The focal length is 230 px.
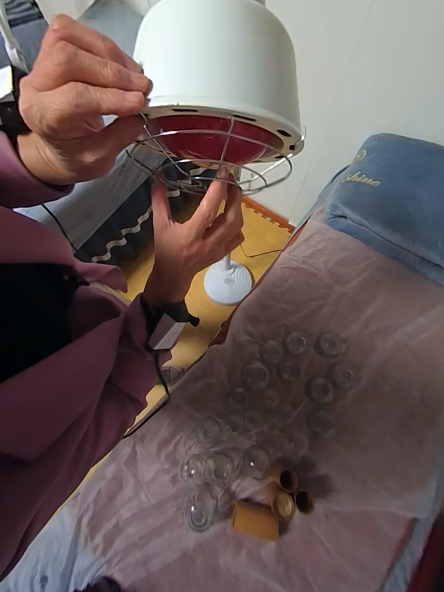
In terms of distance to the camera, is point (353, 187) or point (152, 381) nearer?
point (152, 381)

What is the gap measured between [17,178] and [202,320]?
113.9 centimetres

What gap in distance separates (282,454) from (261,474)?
0.070 metres

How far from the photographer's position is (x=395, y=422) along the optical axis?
605mm

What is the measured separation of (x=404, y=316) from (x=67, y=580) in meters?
1.080

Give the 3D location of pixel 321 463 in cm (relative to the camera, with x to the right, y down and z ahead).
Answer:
(24.7, 41.8, 58.3)

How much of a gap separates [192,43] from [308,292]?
2.209 feet

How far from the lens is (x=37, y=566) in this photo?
1.775 ft

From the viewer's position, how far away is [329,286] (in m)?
0.760

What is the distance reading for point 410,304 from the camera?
0.725m

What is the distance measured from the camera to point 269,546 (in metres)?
0.542

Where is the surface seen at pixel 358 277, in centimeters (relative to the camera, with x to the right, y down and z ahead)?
(44.9, -6.0, 76.7)

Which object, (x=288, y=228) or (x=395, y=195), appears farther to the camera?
(x=288, y=228)

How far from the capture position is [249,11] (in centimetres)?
17.1

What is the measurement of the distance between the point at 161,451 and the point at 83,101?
0.706 m

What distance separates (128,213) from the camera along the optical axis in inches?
48.54

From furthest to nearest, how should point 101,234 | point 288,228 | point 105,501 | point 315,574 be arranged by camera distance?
point 288,228
point 101,234
point 105,501
point 315,574

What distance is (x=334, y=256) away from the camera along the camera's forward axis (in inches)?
31.71

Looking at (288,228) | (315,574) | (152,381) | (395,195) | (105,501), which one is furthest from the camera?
(288,228)

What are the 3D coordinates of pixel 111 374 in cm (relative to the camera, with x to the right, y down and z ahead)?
(-14.9, 10.7, 31.6)

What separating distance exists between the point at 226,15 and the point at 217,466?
0.726m

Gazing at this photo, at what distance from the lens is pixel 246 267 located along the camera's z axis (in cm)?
143.9
